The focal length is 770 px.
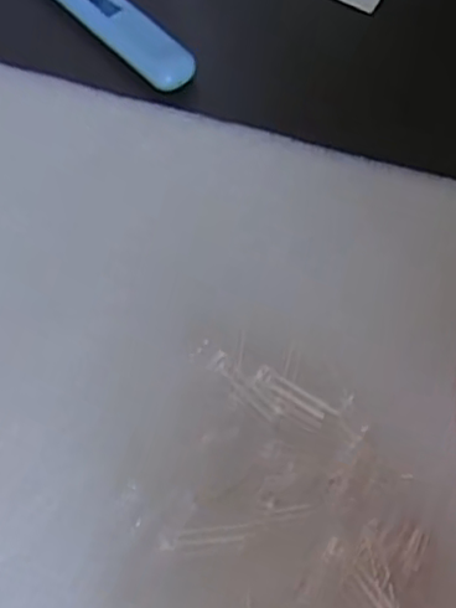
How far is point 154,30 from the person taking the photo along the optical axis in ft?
0.763

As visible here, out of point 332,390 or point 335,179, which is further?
point 335,179

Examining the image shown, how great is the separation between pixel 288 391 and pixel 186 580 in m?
0.047

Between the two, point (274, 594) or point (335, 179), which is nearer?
point (274, 594)

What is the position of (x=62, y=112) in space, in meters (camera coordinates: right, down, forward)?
(-0.046, -0.053, 0.217)

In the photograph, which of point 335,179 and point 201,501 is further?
point 335,179

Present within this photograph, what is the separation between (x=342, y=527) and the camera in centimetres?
16.0

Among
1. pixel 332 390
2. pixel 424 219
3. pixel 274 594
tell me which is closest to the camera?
pixel 274 594

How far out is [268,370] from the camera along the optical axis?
0.584 feet

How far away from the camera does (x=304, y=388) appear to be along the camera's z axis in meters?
0.175

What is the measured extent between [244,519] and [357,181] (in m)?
0.095

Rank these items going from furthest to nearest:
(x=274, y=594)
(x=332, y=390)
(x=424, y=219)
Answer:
(x=424, y=219), (x=332, y=390), (x=274, y=594)

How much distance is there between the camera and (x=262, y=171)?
0.209m

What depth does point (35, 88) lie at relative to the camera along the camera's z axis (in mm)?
222

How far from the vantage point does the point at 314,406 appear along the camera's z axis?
0.565 feet

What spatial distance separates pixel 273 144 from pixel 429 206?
0.045 metres

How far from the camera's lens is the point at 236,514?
16.3cm

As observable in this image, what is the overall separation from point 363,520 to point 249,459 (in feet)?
0.091

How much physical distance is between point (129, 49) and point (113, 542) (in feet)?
0.470

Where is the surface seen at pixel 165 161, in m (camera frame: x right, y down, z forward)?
(-0.017, -0.038, 0.209)

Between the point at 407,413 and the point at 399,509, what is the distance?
0.075 ft

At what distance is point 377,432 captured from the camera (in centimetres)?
17.0

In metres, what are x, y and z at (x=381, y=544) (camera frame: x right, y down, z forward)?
(0.032, 0.050, 0.158)
